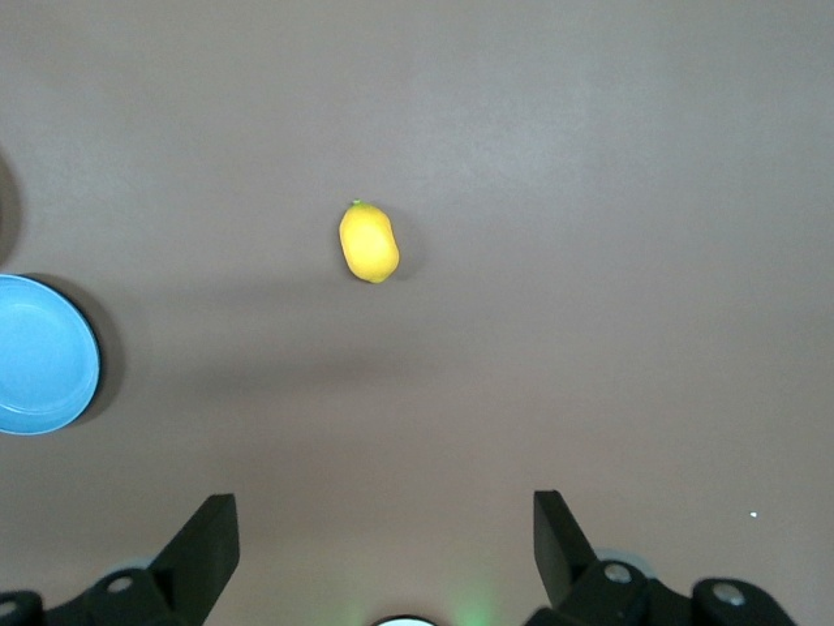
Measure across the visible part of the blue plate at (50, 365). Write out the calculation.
True size ≈ 17.8 cm
Edge pixels: (50, 288), (50, 431)
Apparent size = 431 − 288 = 143 px
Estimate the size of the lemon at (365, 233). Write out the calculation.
True size ≈ 8.9 cm
Edge pixels: (356, 201), (379, 282)
Apparent size = √((379 − 356)² + (282 − 201)²) = 84 px
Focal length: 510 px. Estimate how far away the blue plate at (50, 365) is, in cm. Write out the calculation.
Depth = focal length × true size ÷ apparent size = 510 × 17.8 ÷ 143 = 63.5 cm
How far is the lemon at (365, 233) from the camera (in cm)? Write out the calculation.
Depth = focal length × true size ÷ apparent size = 510 × 8.9 ÷ 84 = 54.0 cm
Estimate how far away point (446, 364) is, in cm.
61.5
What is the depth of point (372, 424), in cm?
63.4
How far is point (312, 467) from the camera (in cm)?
64.7
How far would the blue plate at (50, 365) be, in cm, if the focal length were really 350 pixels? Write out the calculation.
Depth = focal length × true size ÷ apparent size = 350 × 17.8 ÷ 143 = 43.6 cm
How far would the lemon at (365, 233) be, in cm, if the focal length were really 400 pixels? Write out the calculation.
Depth = focal length × true size ÷ apparent size = 400 × 8.9 ÷ 84 = 42.4 cm
